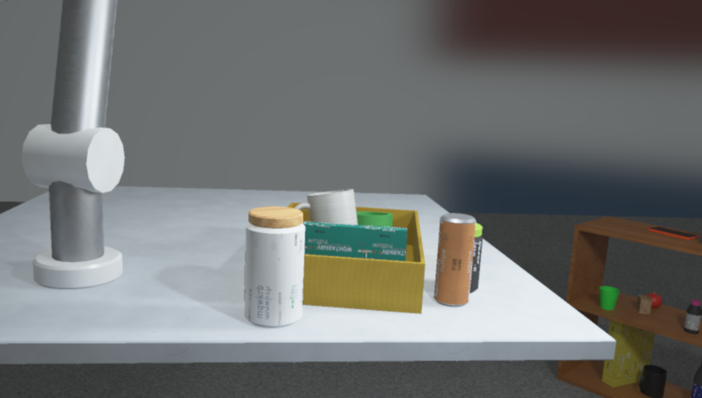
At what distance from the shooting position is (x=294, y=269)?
782 mm

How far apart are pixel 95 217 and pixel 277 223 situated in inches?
13.24

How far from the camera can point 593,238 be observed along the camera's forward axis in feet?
7.928

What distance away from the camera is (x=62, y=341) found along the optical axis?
0.722 metres

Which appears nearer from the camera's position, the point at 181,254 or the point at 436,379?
the point at 181,254

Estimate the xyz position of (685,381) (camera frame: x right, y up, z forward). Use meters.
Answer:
(1.365, -0.746, 2.455)

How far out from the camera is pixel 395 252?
920mm

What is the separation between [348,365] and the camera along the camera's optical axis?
2.453 meters

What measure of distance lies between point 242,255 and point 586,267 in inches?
68.62

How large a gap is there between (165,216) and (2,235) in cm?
33.6

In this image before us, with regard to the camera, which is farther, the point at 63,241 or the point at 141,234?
the point at 141,234

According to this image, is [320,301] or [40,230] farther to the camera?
[40,230]

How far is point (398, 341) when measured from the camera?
30.40 inches

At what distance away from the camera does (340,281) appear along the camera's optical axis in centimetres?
86.7

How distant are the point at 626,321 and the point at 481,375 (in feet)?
1.944

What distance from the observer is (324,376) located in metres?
2.345

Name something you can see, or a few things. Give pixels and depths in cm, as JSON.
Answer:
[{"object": "can", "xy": [454, 259], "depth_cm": 88.3}, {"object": "jar", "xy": [274, 266], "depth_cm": 76.8}]

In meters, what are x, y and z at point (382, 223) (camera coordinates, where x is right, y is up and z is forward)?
(0.058, -0.045, 1.113)
